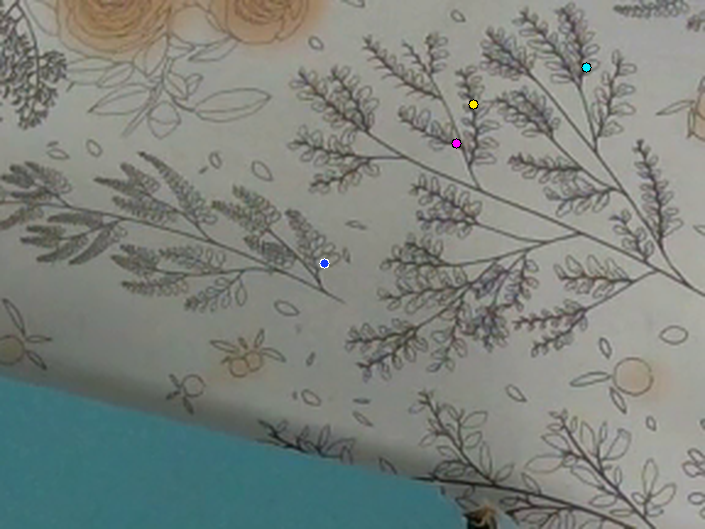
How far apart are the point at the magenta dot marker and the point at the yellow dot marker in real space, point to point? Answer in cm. 1.1
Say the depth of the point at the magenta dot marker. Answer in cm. 24.4
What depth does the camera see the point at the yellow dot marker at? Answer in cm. 24.5
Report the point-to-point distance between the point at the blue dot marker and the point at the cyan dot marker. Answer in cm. 8.2
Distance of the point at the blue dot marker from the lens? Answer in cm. 24.4
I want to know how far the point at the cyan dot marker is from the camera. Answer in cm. 24.2
